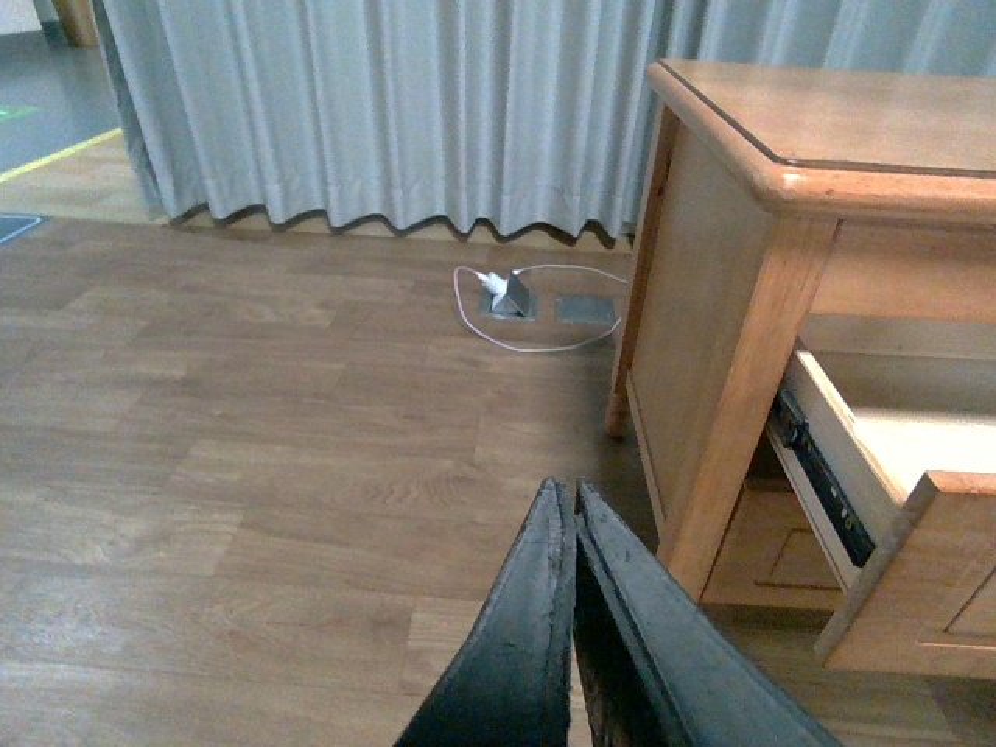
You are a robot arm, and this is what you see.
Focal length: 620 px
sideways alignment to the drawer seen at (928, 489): Right by 18 cm
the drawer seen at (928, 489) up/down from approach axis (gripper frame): Down by 11 cm
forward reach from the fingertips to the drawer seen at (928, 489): 13 cm
